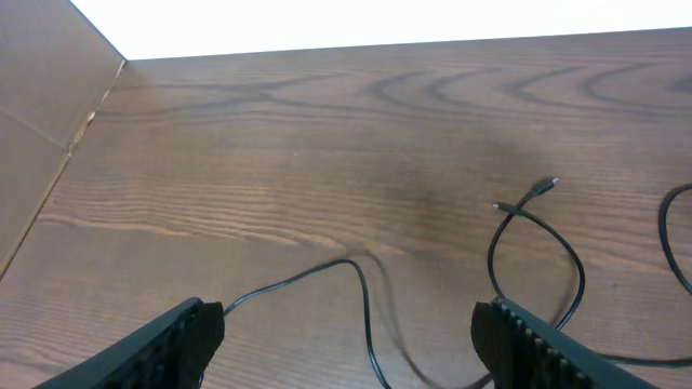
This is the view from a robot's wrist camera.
The spot at pixel column 254, row 105 is at a depth of 22.5 inches.
The camera's distance to the spot at pixel column 16, row 198 is greater than its distance to the spot at pixel column 267, row 293 by 4.1 inches.
Compared with the spot at pixel column 428, row 268, the spot at pixel column 439, row 93 is farther from the lens by 4.2 inches.
